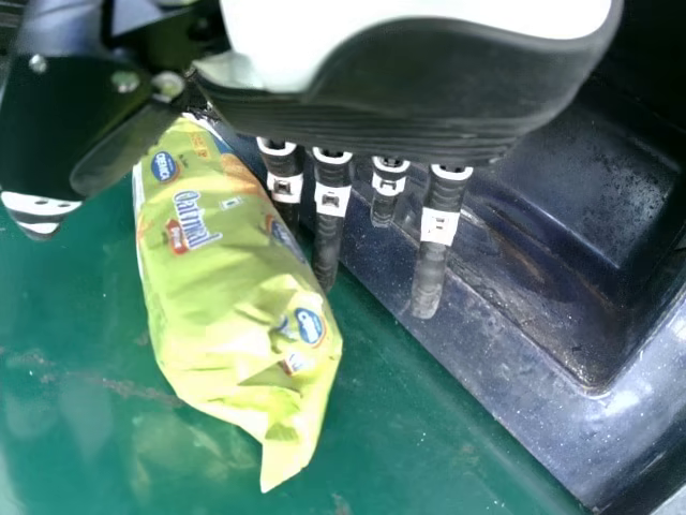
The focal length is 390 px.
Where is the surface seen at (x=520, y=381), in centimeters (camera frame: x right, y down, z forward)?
(6.2, 5.7, 13.7)

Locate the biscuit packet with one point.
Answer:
[230,311]

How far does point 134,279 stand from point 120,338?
0.081ft

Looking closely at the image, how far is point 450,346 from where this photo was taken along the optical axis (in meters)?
0.153

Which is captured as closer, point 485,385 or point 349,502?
point 349,502

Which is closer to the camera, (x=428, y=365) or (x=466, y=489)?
(x=466, y=489)

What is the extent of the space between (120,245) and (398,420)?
0.367 ft

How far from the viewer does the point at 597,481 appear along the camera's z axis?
0.109 meters

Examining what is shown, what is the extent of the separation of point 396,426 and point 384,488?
23 mm

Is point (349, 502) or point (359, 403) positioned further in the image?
point (359, 403)

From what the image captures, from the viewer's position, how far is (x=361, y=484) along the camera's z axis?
94mm

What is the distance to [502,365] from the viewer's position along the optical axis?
0.466ft

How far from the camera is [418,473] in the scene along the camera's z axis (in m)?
0.104

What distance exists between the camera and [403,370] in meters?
0.139

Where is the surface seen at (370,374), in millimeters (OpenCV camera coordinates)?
(4, 49, 131)

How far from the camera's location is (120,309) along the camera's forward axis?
10.2 cm

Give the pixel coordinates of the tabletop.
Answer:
(87, 430)

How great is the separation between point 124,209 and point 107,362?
0.070 meters

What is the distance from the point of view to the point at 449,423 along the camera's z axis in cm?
12.5
